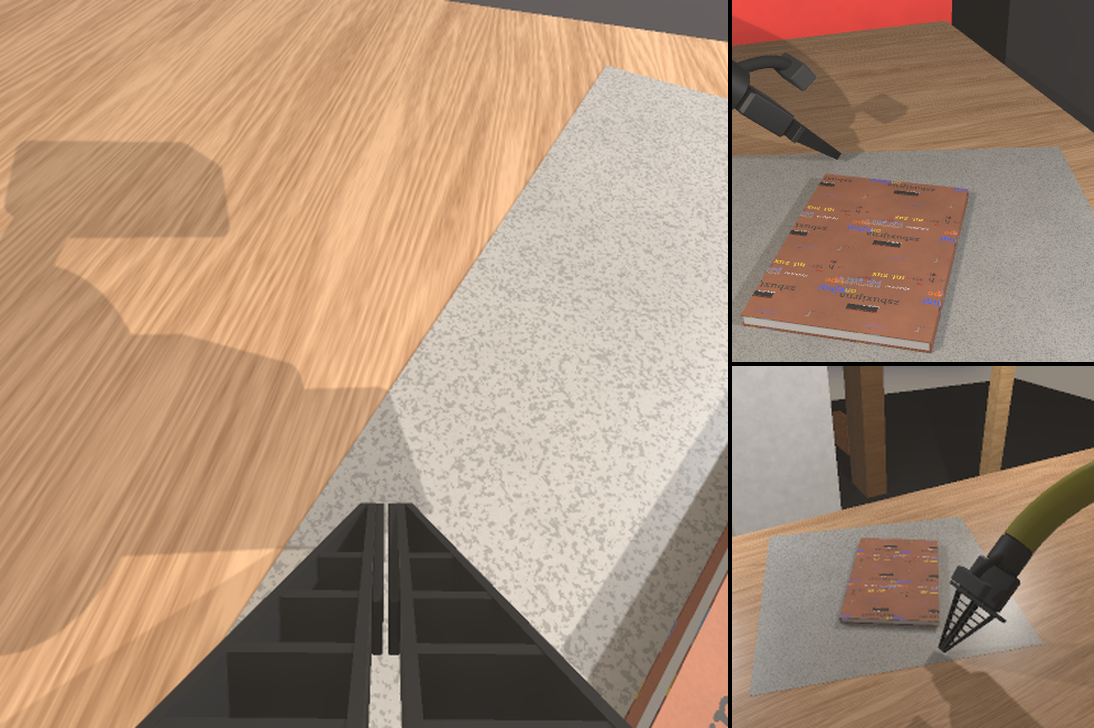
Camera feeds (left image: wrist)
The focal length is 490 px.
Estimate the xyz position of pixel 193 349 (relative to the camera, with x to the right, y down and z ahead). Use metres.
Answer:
(-0.048, -0.004, 0.141)

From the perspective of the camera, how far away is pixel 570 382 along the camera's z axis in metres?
0.137

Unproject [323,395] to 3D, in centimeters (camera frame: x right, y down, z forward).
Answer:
(-1.1, 0.8, 13.3)

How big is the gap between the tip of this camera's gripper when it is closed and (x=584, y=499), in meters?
0.050

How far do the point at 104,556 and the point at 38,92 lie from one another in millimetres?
216

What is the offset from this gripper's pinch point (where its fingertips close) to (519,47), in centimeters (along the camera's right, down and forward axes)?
(8.3, -21.3, 16.9)

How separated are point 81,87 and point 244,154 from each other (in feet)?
0.306

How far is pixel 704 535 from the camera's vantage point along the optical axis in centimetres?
11.2

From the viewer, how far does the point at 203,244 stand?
0.551 feet

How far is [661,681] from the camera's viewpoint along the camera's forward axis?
0.305 ft

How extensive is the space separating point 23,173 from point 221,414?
136 millimetres

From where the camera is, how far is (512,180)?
197mm

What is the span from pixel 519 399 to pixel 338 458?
0.052 m

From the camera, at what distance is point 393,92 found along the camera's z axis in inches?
9.33

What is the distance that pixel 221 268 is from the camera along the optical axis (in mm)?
162

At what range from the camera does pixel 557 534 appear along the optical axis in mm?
112

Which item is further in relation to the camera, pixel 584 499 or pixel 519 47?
pixel 519 47

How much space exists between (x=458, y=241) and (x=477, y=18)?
0.696ft

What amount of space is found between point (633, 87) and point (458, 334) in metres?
0.204

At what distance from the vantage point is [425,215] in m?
0.181

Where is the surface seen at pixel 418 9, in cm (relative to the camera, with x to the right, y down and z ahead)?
(3.4, -21.8, 30.3)
